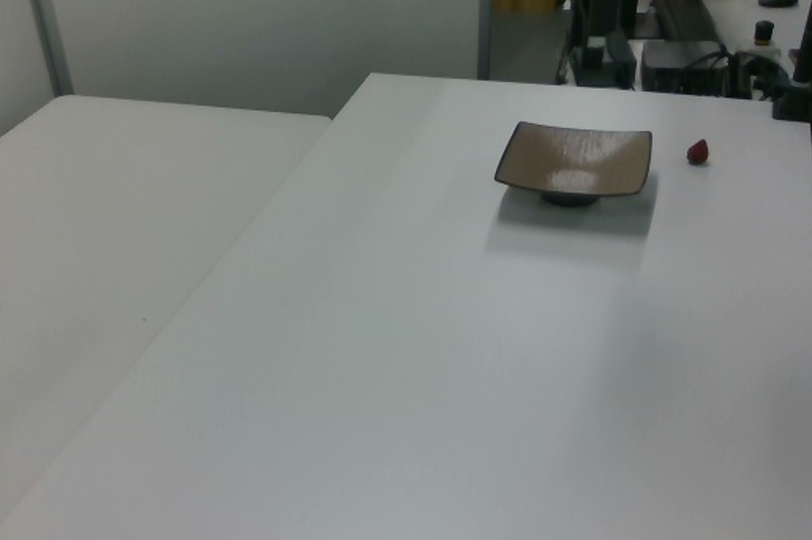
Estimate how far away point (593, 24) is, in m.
0.984
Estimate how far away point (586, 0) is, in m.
1.007
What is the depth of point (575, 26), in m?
1.099
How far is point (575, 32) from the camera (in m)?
1.103
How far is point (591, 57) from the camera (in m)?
1.019
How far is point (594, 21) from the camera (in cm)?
98.2
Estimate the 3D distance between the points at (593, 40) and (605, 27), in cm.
2.6
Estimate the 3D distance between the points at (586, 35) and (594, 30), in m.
0.026
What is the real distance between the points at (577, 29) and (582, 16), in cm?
1.5
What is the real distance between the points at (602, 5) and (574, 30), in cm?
12.8
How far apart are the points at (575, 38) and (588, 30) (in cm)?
10.6
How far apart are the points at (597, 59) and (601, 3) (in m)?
0.063
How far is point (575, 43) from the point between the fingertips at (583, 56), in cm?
4.4
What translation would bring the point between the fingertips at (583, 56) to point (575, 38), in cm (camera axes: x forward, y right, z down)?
3.3, 0.0, -3.0
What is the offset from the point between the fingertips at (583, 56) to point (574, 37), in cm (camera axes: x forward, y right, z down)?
3.2, -0.2, -3.1
